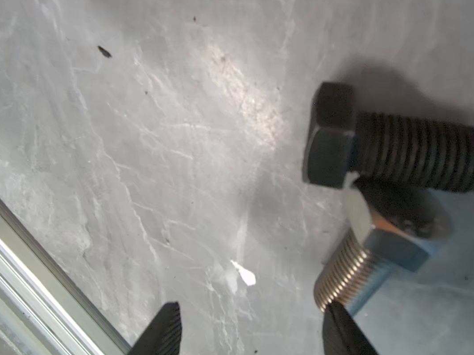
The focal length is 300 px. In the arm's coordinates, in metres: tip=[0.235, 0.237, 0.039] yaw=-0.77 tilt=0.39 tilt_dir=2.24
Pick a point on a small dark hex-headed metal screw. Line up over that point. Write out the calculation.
Small dark hex-headed metal screw: at (404, 151)
Where the gripper would land: (274, 257)
Offset right in the image ≈ 0.035 m
Offset up in the image ≈ 0.056 m
Image right, in the arm's axes = (cos(yaw), sin(yaw)) = (cos(-0.77), sin(-0.77)) = (0.718, -0.696)
Image up, in the arm's axes = (-sin(yaw), cos(yaw)) = (0.696, 0.718)
Move = offset right · image right + offset up · image up = 0.035 · (0.718, -0.696) + 0.056 · (0.696, 0.718) = (0.064, 0.016) m
Goal = tip + move = (0.235, 0.237) + (0.064, 0.016) = (0.299, 0.253) m
Distance to move = √(0.064² + 0.016²) = 0.066 m
Lined up before the move (within 0.02 m)? 0.066 ≥ 0.02, so no
